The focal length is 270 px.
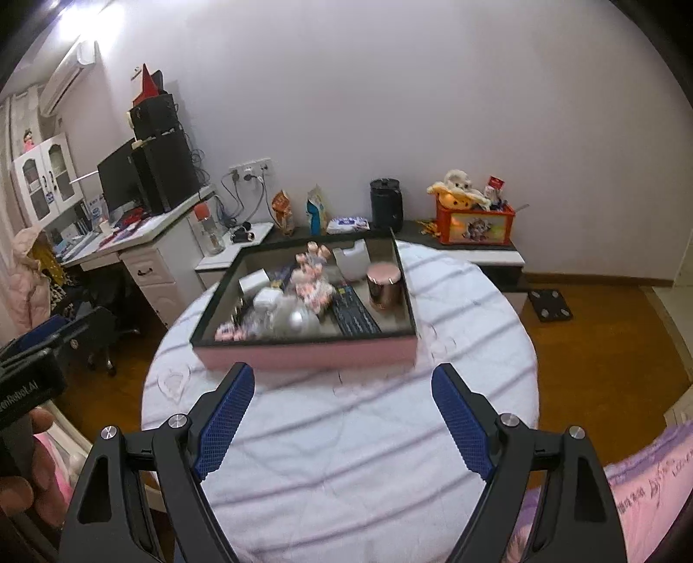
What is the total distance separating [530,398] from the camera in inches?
9.03

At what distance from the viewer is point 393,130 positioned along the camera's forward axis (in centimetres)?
97.8

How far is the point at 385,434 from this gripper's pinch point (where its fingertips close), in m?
0.15

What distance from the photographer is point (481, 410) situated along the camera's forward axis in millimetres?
76

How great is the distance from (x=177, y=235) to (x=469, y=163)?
1354 millimetres

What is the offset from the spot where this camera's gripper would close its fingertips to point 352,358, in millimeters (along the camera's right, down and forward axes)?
(11, 33, 165)

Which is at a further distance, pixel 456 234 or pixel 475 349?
pixel 456 234

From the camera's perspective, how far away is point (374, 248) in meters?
0.46

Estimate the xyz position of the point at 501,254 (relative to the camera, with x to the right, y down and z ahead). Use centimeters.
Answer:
(65.2, -17.3, 94.2)

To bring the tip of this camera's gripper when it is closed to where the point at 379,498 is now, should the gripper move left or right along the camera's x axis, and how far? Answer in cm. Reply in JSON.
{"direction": "right", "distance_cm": 3.3}

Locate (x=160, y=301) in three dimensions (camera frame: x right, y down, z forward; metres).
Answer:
(-0.893, 0.023, 1.100)

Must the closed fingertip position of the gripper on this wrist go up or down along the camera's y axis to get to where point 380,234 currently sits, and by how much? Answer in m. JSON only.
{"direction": "up", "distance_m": 0.142}

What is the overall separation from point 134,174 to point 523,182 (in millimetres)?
1842

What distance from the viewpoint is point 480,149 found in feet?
3.11

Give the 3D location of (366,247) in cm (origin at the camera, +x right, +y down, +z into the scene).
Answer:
(4.3, -8.7, 45.8)

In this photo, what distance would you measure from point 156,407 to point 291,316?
9.43 inches

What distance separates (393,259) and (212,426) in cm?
40.2

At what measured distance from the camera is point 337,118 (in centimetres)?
97.4

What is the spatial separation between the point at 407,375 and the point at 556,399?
3.417 ft

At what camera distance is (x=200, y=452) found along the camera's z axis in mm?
61

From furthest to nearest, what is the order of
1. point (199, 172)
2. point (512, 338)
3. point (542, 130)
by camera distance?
point (199, 172)
point (542, 130)
point (512, 338)

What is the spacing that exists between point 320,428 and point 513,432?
8.94 inches

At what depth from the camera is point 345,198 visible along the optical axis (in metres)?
1.22

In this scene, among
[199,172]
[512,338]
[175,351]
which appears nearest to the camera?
[512,338]

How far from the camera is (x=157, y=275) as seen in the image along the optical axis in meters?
0.98

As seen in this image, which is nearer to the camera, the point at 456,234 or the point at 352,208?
the point at 456,234

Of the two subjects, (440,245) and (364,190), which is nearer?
(440,245)
